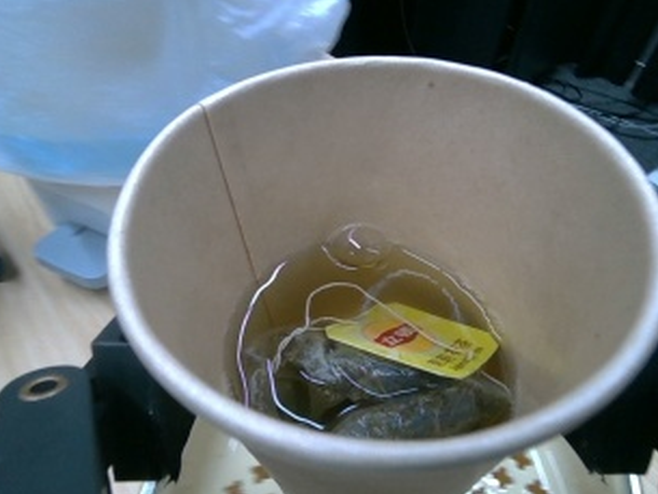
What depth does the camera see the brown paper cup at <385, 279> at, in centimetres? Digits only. 13.0
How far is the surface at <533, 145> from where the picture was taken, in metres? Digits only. 0.085
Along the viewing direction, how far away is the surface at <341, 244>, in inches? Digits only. 5.0
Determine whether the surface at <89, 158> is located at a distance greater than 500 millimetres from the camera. No
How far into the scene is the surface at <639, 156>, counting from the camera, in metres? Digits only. 1.661
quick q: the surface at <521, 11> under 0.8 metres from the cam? No
